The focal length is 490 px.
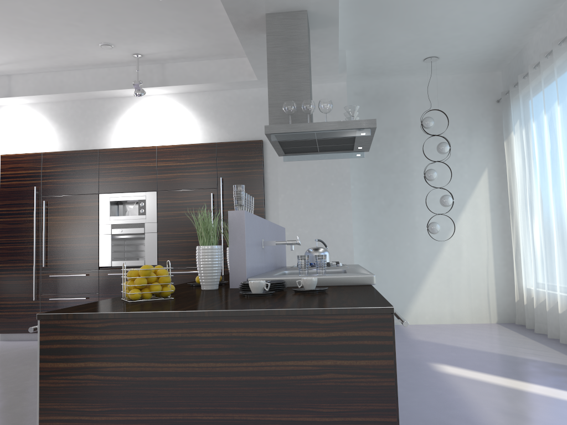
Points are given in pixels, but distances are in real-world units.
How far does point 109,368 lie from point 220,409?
421 millimetres

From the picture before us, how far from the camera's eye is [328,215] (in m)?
6.18

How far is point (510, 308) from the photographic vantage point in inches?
263

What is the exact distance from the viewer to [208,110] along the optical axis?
6462 millimetres

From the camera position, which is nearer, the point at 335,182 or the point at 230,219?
the point at 230,219

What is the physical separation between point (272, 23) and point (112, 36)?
2094 mm

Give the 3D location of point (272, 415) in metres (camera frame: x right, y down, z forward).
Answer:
(-0.04, 0.69, 1.67)

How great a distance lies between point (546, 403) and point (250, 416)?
2487 millimetres

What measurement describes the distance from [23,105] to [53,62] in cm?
105

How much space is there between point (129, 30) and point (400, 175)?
3990 millimetres

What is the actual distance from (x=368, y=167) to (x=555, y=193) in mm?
2523

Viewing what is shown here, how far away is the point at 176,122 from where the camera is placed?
6.50m

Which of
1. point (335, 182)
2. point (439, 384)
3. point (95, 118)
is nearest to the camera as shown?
point (439, 384)

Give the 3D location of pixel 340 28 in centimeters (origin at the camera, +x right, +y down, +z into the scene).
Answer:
(63, -204, 543)

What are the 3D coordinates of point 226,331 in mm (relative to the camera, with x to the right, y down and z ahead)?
(-197, 413, 1709)

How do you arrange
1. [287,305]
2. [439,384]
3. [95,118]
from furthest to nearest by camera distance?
[95,118], [439,384], [287,305]

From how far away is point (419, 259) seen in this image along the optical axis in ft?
22.5

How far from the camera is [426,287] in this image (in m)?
6.82

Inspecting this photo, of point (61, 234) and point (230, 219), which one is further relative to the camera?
point (61, 234)

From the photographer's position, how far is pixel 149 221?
20.9ft

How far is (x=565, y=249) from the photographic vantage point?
508cm

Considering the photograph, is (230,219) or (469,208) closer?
(230,219)

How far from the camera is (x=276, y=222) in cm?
625
